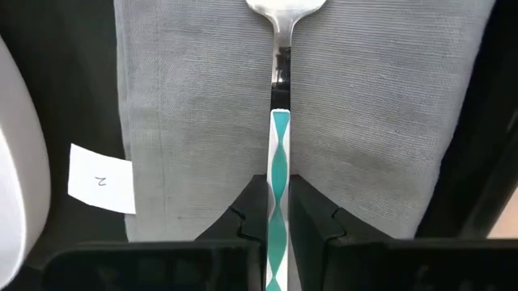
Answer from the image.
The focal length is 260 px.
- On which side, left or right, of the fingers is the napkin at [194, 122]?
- Left, as far as I can tell.
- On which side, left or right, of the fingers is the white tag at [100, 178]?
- Left, as far as I can tell.
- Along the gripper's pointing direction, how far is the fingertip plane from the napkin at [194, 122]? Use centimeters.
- 0.6 cm along the approach axis.
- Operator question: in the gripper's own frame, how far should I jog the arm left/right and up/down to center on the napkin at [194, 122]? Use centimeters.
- Go 3.6 cm left and 2.7 cm up.
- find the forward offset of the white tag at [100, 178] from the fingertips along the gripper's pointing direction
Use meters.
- 0.013 m more.
